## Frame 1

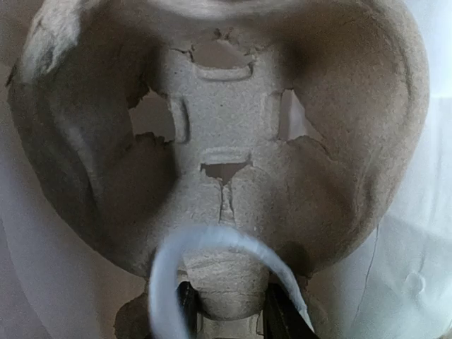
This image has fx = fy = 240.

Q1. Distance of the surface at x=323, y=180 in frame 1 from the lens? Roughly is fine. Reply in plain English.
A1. The camera is 8 centimeters from the surface at x=323, y=180 in frame 1.

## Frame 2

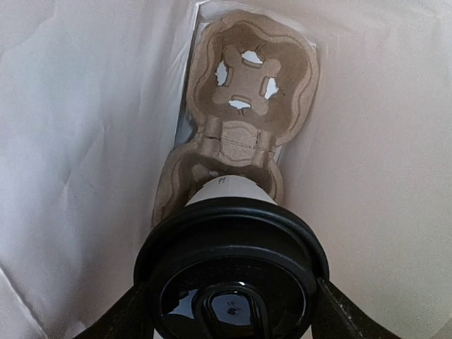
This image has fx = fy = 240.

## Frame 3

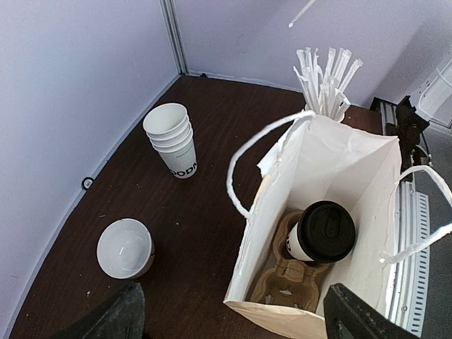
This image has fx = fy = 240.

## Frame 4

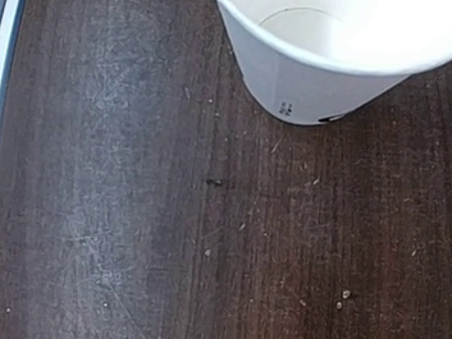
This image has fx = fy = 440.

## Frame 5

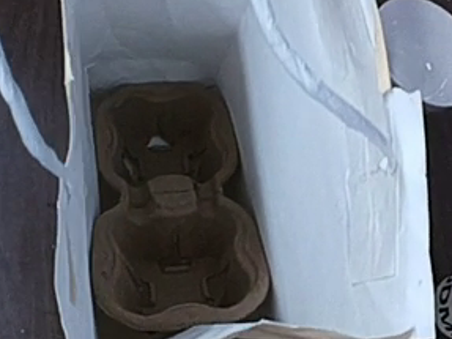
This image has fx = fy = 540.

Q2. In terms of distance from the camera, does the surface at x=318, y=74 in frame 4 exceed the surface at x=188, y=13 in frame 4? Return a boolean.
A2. False

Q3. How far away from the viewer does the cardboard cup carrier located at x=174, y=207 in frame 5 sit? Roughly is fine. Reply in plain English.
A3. Looks like 35 centimeters.

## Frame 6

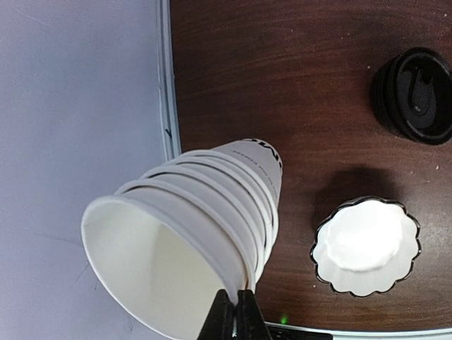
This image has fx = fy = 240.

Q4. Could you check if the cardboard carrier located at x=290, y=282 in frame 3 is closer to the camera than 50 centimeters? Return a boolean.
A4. True

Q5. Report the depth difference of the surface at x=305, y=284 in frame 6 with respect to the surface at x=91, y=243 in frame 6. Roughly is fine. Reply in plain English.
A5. The surface at x=305, y=284 in frame 6 is farther by 23 centimeters.

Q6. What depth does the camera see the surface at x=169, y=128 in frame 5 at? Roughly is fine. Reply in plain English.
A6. Roughly 43 centimeters.

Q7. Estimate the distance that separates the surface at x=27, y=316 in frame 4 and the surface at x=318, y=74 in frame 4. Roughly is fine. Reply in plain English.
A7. About 19 centimeters, straight-line.

